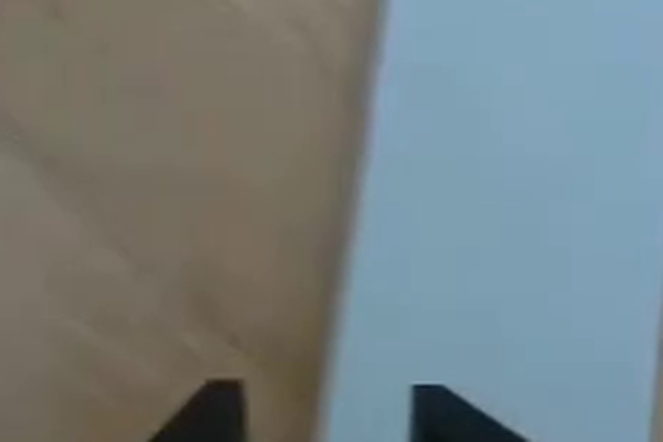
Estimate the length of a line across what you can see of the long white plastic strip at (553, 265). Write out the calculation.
Physical span ≈ 5.3 cm
Edge pixels: (354, 238), (662, 280)
Span in the image = √((662 − 354)² + (280 − 238)²) = 311 px
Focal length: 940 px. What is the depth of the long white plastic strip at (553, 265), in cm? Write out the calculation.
Distance from the camera = focal length × physical span ÷ span in the image = 940 × 5.3 ÷ 311 = 16.0 cm
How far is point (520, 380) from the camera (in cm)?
15.4
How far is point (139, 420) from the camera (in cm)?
15.3
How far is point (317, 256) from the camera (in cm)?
15.8
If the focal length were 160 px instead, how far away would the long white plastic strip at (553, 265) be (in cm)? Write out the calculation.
Distance from the camera = focal length × physical span ÷ span in the image = 160 × 5.3 ÷ 311 = 2.7 cm
